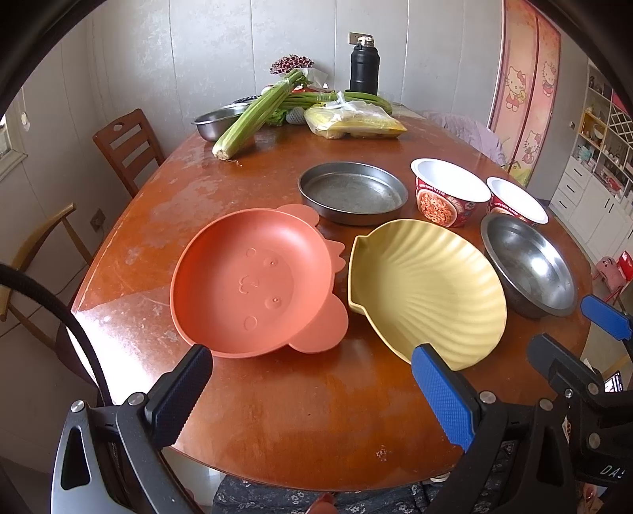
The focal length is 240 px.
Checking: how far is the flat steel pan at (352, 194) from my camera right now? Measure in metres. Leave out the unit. 0.303
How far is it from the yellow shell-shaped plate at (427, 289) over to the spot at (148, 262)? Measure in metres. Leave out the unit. 0.293
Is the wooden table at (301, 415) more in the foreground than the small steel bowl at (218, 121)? yep
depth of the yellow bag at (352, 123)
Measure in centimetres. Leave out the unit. 42.1
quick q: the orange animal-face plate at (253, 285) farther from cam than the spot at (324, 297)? yep
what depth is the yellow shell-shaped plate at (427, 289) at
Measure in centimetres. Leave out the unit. 19.7
